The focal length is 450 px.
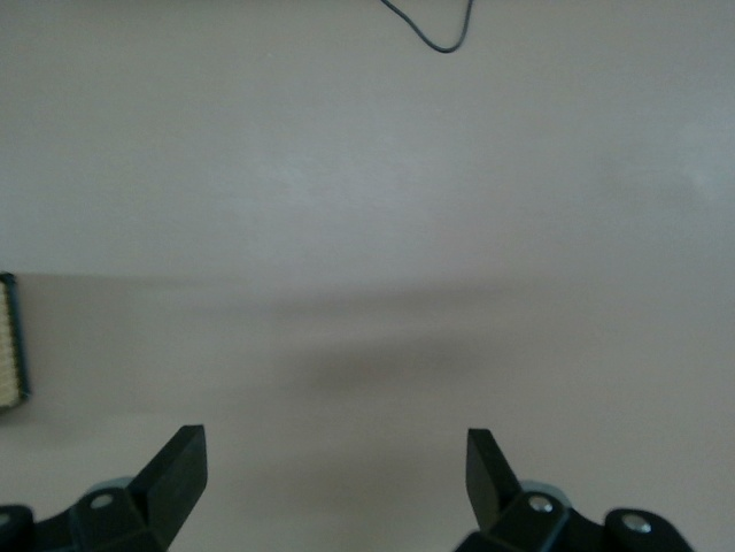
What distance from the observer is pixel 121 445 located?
1.844 feet

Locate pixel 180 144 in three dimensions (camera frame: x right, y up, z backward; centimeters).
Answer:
(-22.6, 15.9, -52.7)

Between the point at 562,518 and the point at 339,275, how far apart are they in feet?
1.51

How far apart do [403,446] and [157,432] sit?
315 mm

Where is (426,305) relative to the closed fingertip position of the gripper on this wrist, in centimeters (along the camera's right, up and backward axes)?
(8.1, 2.5, -39.4)

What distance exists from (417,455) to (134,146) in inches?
20.46

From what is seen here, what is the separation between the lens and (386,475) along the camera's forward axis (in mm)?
579

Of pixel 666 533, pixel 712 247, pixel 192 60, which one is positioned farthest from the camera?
pixel 712 247

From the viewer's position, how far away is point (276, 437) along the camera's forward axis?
0.57 meters

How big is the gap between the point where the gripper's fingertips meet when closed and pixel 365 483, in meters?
0.47

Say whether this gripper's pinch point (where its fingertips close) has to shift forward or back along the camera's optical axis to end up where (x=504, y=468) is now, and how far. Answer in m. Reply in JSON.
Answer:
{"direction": "back", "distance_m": 0.043}

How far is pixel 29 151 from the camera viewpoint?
521 millimetres

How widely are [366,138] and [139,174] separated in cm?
27.6

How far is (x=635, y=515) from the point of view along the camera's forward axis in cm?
9.5

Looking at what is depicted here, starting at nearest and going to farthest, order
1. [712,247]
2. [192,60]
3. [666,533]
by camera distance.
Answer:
[666,533] → [192,60] → [712,247]

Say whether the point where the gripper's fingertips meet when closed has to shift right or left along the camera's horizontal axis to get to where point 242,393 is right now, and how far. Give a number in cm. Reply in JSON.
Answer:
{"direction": "left", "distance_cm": 15.1}

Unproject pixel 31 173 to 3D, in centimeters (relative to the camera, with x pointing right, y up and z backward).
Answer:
(-40.3, 12.4, -52.3)

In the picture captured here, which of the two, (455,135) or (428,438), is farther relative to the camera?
(428,438)

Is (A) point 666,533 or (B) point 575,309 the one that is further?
(B) point 575,309

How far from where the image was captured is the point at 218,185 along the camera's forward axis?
0.53 meters

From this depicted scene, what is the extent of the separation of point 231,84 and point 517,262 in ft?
1.34

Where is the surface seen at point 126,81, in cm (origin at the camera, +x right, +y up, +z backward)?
(-28.6, 23.1, -51.7)

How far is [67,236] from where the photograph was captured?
532mm

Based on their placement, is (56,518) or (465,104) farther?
(465,104)

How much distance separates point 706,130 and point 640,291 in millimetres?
214

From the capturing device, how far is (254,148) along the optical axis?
530 millimetres

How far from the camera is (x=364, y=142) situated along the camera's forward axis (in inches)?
21.04
